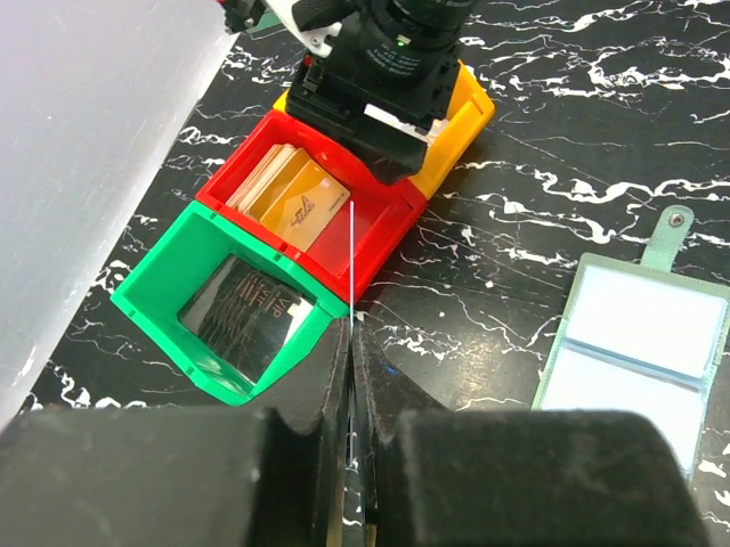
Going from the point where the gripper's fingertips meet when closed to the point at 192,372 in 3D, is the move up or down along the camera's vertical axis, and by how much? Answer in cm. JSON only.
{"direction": "down", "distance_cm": 5.6}

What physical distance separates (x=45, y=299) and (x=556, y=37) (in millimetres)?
645

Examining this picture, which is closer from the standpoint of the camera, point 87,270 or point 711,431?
point 711,431

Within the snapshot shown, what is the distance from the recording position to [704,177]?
0.372m

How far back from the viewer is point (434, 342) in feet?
1.248

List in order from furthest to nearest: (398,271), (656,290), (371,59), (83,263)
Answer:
(83,263), (398,271), (656,290), (371,59)

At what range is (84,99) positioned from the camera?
1.649ft

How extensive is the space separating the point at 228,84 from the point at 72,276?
1.065 ft

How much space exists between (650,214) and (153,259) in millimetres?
438

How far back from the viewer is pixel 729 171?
36.8cm

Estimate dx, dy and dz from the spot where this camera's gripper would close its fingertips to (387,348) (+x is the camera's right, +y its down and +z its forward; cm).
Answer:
(2.9, 4.4, 24.2)

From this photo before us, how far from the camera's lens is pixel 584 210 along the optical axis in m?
0.390

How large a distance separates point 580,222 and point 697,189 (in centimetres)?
9.6

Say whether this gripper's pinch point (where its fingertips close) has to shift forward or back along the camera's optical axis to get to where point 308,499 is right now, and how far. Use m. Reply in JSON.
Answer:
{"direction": "back", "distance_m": 0.095}

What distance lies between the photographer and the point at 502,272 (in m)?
0.389

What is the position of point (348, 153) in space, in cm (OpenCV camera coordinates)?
(-0.8, -11.4, 41.1)

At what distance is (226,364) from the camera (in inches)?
16.44

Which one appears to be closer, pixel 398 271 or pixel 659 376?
pixel 659 376

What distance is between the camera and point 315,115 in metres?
0.287

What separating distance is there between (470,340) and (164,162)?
1.499 ft

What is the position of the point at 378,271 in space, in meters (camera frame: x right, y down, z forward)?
(0.020, -0.005, 0.425)

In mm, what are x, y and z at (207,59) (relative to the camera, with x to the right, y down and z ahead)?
(-216, -314, 640)

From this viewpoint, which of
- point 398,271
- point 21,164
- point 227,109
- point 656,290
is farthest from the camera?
point 227,109

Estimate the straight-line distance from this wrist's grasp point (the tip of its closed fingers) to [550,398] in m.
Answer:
0.240

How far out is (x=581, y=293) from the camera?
34.7 cm

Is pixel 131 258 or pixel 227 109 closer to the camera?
pixel 131 258

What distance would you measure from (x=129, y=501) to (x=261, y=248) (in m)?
0.357
